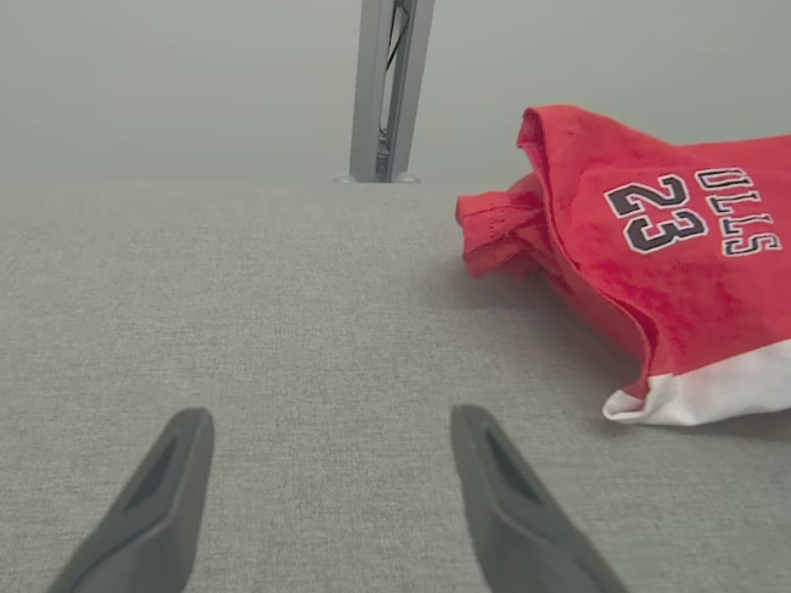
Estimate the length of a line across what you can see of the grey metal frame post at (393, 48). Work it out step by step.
Actual span ~ 7.2 cm
Endpoints: (359, 43), (425, 53)
Apparent span = sqrt((425 - 359)**2 + (53 - 43)**2) = 67 px
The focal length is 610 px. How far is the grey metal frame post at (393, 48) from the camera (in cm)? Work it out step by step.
Depth = focal length * actual span / apparent span = 610 * 7.2 / 67 = 65.6 cm
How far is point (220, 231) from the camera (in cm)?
35.0
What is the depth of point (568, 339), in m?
0.276
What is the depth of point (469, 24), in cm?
62.1
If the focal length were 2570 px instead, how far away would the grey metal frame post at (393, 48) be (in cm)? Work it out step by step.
Depth = focal length * actual span / apparent span = 2570 * 7.2 / 67 = 276.2 cm
